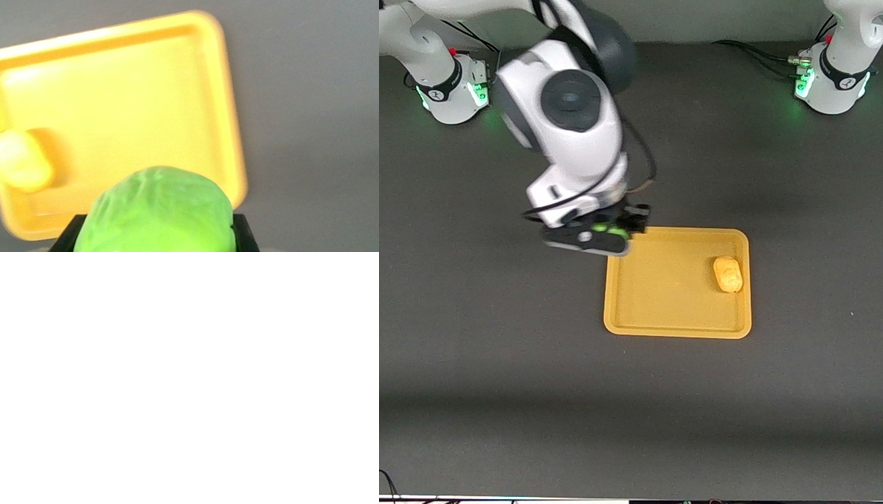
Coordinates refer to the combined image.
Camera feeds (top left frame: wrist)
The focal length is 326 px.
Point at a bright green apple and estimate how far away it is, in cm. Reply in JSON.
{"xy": [152, 247], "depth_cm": 11.0}
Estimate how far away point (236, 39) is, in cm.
42.0
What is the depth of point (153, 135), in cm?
44.1
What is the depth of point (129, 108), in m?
0.44
